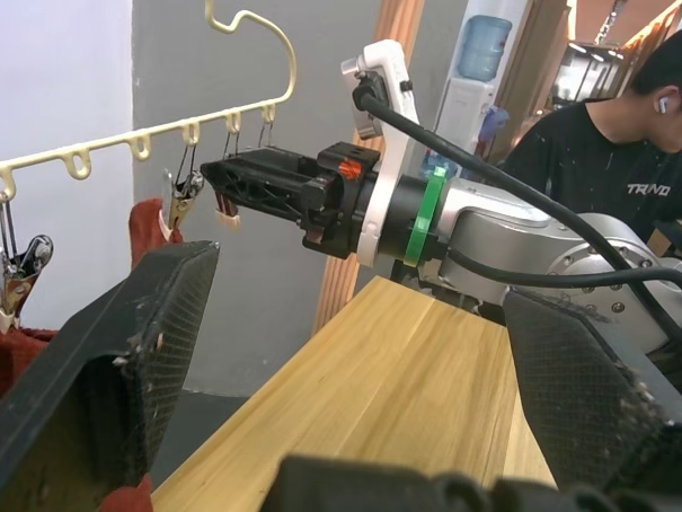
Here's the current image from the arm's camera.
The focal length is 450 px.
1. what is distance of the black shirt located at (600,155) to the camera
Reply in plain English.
In camera coordinates, the black shirt located at (600,155) has a depth of 91.5 cm.
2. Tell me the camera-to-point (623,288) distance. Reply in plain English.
Point (623,288) appears at a camera distance of 20.7 cm.
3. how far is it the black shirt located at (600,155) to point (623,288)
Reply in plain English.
Straight-line distance, the black shirt located at (600,155) to point (623,288): 84.3 cm.
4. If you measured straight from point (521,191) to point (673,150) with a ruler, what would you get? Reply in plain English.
The straight-line distance between point (521,191) and point (673,150) is 90.5 cm.
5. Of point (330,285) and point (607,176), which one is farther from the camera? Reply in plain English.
Of point (607,176) and point (330,285), the one sitting further away is point (607,176).
